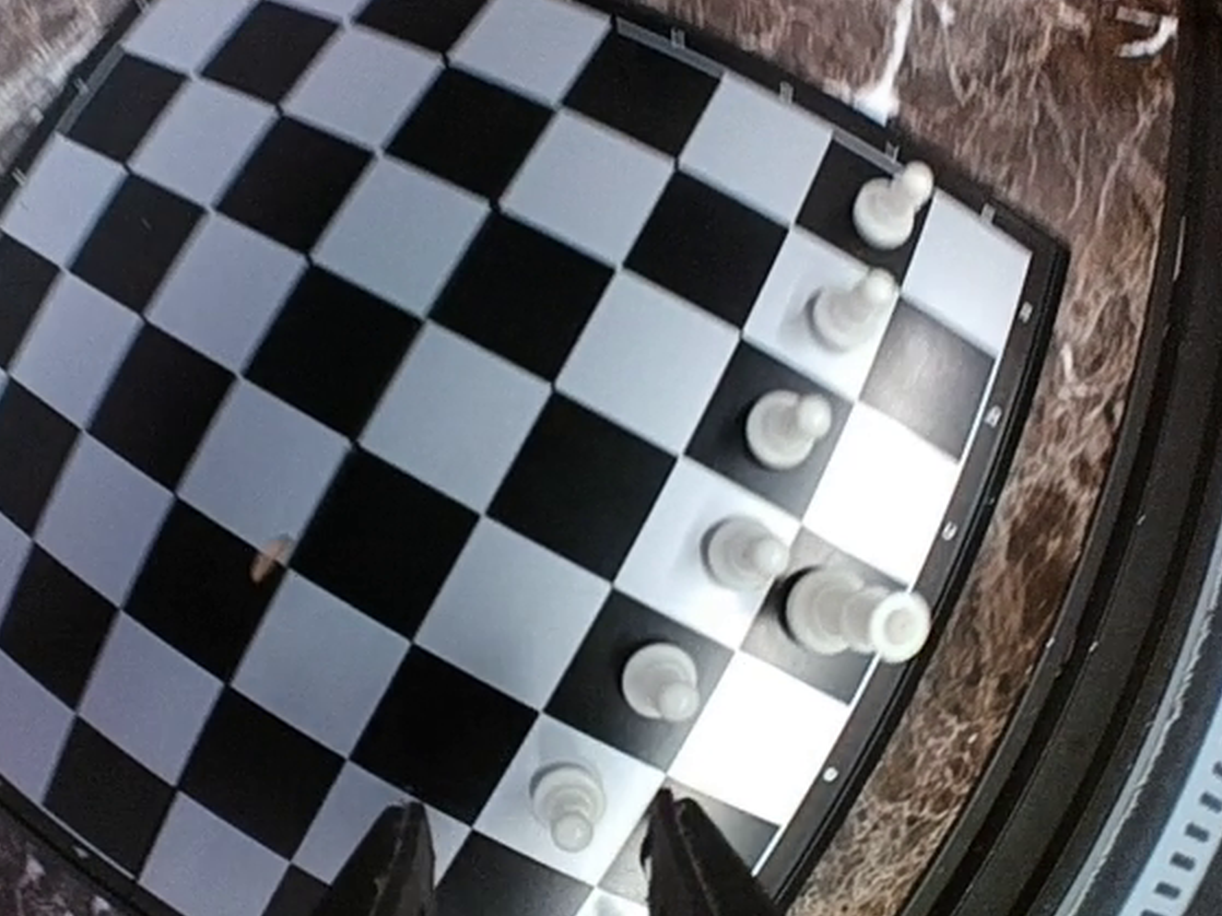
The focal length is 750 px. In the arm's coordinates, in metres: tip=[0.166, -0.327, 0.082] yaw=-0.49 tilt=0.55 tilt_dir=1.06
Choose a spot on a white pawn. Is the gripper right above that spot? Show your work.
White pawn: pixel (888, 204)
Spot straight below the gripper: (536, 728)
Gap right in the picture ≈ 0.086 m
Gap up in the picture ≈ 0.116 m
Picture right, in the arm's axes = (cos(yaw), sin(yaw)) = (cos(-0.49), sin(-0.49)) = (0.882, -0.471)
Picture up, in the arm's axes = (-sin(yaw), cos(yaw)) = (0.471, 0.882)
Move = gap right × picture right + gap up × picture up = 0.086 × (0.882, -0.471) + 0.116 × (0.471, 0.882) = (0.130, 0.062) m
Goal = tip + move = (0.166, -0.327) + (0.130, 0.062) = (0.296, -0.265) m
Distance to move = √(0.130² + 0.062²) = 0.144 m
Lined up (within 0.02 m)? 0.144 ≥ 0.02, so no
